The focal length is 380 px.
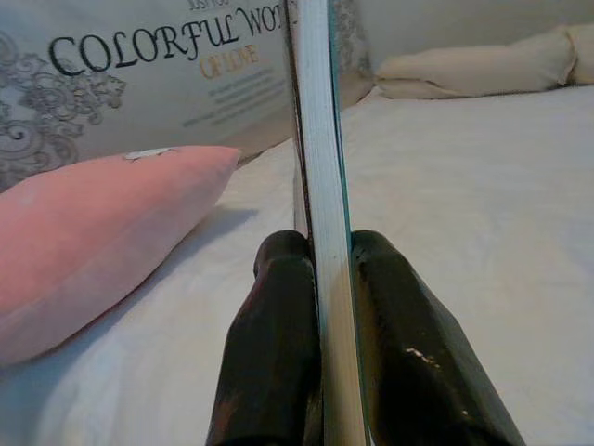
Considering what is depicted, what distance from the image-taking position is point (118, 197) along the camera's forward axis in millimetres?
444

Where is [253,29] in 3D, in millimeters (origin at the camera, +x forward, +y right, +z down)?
(875, -101, -441)

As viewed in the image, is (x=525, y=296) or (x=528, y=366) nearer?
(x=528, y=366)

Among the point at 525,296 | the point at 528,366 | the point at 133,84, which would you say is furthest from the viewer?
the point at 133,84

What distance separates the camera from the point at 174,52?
73.4 centimetres

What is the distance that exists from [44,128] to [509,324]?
67.2 cm

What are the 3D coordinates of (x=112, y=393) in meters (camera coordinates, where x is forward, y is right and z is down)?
(0.365, -0.180, 0.170)

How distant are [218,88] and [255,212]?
36.0 cm

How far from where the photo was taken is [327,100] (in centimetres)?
8.9

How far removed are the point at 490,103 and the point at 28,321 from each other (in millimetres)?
961

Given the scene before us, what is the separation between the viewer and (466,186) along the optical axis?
578 millimetres

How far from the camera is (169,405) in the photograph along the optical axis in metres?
0.33

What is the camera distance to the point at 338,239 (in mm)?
83

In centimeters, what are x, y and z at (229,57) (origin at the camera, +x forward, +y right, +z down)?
(83.1, -15.0, -35.7)

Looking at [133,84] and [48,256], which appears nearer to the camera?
[48,256]

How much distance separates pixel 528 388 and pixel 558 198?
32.4 centimetres

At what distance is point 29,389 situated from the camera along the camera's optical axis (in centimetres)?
39.6

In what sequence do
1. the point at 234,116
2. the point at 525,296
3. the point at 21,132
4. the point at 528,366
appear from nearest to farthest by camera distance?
the point at 528,366, the point at 525,296, the point at 21,132, the point at 234,116

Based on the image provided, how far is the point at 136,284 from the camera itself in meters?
0.45

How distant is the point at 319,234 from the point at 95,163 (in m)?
0.50

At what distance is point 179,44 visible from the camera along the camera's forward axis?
0.74m

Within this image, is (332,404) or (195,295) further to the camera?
(195,295)

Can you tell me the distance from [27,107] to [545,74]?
105.3cm
